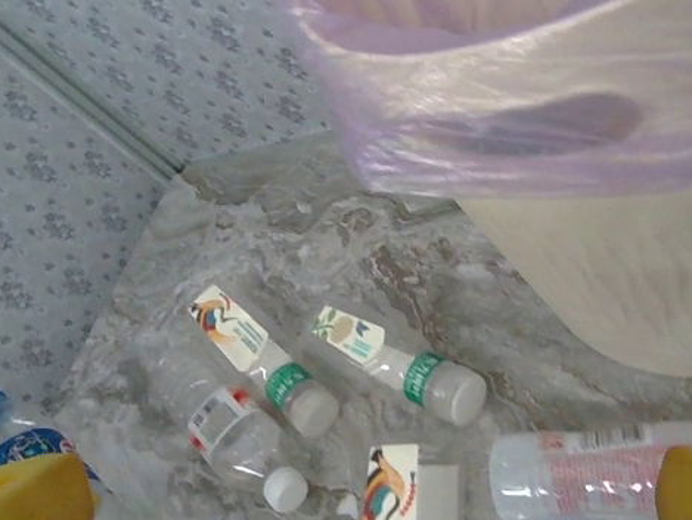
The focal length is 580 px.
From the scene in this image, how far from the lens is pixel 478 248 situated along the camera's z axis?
1.675ft

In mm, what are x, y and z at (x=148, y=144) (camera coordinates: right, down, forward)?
(-324, -190, 956)

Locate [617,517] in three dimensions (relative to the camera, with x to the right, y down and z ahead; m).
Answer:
(0.146, 0.139, 0.302)

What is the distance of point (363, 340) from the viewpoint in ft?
1.486

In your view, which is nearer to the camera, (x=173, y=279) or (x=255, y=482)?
(x=255, y=482)

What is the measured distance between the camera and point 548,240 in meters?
0.249

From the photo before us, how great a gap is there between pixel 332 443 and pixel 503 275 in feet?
0.667

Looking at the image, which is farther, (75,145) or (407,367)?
(75,145)

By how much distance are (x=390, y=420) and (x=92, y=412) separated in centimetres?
43.6

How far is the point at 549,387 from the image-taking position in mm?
407

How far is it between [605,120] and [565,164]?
0.062ft

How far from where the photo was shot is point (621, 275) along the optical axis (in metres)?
0.258

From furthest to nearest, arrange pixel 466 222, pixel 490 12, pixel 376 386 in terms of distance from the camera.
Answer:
pixel 466 222 → pixel 376 386 → pixel 490 12

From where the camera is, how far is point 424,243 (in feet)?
1.816

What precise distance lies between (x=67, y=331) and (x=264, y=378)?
48.6 centimetres

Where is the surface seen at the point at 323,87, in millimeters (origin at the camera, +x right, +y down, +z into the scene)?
(-8, -64, 216)

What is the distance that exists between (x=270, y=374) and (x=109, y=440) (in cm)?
28.0

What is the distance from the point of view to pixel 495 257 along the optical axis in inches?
19.49

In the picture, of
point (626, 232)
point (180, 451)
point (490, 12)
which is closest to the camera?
point (626, 232)

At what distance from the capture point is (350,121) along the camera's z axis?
21.0 cm

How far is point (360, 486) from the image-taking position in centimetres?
45.3

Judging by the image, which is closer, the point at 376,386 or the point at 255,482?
the point at 255,482

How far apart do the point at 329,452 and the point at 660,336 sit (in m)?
0.285
